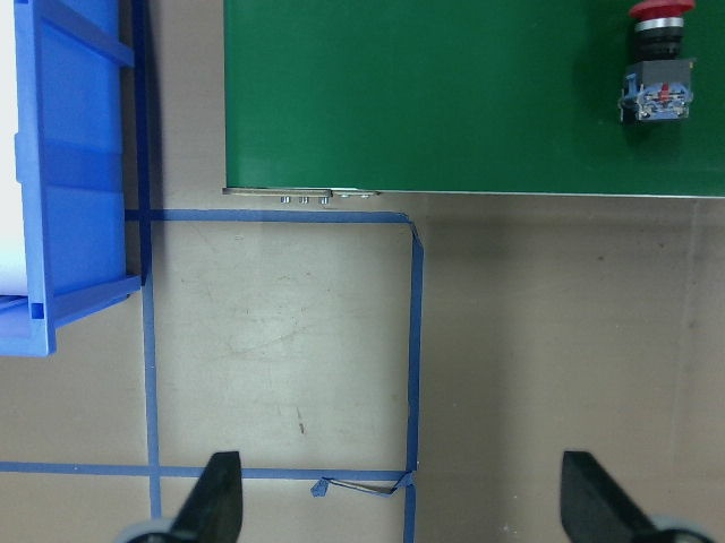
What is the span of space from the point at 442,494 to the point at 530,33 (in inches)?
15.62

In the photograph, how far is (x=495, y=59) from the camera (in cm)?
37.4

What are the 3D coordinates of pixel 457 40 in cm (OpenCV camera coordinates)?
(6.5, -16.6, 37.2)

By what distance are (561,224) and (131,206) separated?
37.3 cm

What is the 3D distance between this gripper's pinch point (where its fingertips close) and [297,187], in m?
0.262

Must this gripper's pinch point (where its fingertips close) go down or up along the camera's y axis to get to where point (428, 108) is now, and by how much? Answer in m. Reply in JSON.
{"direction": "up", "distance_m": 0.177}

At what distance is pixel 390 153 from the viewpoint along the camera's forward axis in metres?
0.381

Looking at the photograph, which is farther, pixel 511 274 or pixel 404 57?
pixel 511 274

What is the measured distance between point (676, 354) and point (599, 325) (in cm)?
7.5

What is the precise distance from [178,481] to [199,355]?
124 millimetres

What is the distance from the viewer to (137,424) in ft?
1.588

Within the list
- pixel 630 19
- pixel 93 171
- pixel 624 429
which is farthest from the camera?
pixel 624 429

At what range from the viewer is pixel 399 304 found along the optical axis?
1.530 ft

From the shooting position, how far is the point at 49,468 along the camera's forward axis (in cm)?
49.1

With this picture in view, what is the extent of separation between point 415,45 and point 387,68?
2.5 centimetres

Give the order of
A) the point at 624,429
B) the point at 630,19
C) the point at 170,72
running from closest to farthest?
the point at 630,19
the point at 170,72
the point at 624,429

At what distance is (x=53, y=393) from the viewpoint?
0.481m

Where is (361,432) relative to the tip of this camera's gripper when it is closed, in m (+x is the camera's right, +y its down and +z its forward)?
(-0.016, 0.089, 0.322)

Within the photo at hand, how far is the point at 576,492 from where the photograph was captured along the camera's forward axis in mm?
135

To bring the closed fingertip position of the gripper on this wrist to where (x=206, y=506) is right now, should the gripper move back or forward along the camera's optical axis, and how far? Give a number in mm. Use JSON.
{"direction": "back", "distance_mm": 44}

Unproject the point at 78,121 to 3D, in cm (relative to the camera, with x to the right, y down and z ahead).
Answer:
(-20.7, -11.0, 37.9)

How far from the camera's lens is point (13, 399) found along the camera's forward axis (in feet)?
1.584

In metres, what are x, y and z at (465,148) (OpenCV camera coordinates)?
(0.072, -0.091, 0.381)

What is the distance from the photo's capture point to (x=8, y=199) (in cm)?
43.0

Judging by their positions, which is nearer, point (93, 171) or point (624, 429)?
point (93, 171)

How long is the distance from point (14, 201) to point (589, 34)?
465 mm

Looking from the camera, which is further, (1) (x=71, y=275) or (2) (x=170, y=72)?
(2) (x=170, y=72)
